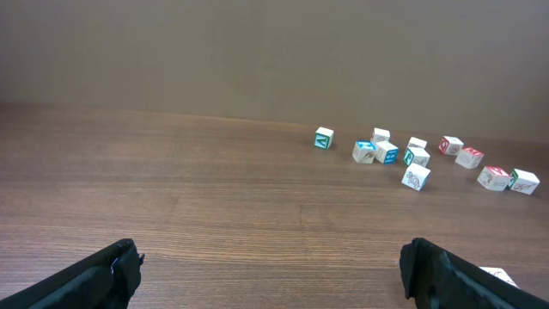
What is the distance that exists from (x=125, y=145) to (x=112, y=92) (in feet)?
0.609

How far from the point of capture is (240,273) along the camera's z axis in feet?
0.931

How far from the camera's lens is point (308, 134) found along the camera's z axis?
23.14 inches

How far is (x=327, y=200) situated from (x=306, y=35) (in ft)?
1.076

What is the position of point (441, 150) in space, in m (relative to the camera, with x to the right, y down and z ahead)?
(0.355, -0.009, 0.589)

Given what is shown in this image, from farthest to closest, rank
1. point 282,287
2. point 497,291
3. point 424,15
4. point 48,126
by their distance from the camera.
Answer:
point 424,15 > point 48,126 > point 282,287 > point 497,291

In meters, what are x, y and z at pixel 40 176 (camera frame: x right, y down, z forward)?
(-0.321, 0.030, 0.380)

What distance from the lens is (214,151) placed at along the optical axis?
0.489 meters

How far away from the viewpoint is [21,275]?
255mm

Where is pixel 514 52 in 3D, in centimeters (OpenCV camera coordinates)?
(49.9, -21.1, 57.4)

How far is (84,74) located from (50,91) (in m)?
0.089

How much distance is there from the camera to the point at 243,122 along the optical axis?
0.603 metres

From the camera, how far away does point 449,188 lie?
0.467 meters

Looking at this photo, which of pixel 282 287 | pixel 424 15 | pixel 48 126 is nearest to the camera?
pixel 282 287

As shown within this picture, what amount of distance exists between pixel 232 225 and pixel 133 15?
0.437 m

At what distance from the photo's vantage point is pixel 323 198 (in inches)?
16.05

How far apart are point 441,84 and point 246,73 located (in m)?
0.424

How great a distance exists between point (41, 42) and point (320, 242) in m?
0.624

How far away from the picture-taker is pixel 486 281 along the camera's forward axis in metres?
0.064

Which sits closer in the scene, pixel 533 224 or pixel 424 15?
pixel 533 224

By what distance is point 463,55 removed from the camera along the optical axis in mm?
573

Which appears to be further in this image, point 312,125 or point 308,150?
point 312,125

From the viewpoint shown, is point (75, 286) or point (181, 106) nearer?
point (75, 286)
